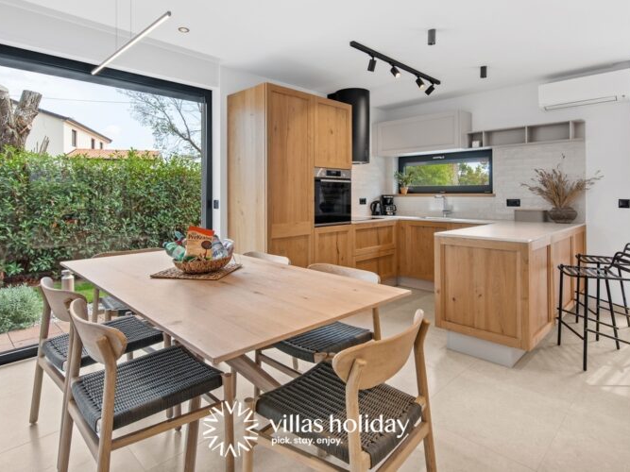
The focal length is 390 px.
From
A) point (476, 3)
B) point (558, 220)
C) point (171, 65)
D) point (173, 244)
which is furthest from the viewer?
point (558, 220)

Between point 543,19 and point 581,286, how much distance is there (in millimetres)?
2539

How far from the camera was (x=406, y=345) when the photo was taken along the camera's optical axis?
1.16 metres

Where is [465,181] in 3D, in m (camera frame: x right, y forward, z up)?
(1.96, 5.15, 0.71)

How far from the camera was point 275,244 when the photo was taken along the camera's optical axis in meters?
3.60

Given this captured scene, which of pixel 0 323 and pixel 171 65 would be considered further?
pixel 171 65

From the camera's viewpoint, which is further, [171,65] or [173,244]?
[171,65]

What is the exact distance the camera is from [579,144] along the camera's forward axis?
4150 millimetres

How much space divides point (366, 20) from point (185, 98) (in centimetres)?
183

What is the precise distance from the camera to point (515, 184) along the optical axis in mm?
4632

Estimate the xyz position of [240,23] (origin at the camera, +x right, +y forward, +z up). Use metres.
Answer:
(-0.56, 2.90, 1.59)

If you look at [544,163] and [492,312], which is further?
[544,163]

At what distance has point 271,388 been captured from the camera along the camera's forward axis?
1.45m

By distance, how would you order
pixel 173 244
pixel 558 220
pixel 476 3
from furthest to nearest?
pixel 558 220 > pixel 476 3 > pixel 173 244

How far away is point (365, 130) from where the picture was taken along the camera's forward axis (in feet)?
15.4

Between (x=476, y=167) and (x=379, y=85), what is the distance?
1.66m

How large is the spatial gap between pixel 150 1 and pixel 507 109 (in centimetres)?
392

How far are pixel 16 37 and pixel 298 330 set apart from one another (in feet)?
9.53

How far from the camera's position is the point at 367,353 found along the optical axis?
40.2 inches

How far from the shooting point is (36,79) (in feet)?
9.19

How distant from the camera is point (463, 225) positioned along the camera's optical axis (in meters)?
4.47

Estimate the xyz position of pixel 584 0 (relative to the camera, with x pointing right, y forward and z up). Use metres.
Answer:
(1.79, 2.63, 1.57)

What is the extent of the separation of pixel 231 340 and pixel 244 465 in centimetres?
47
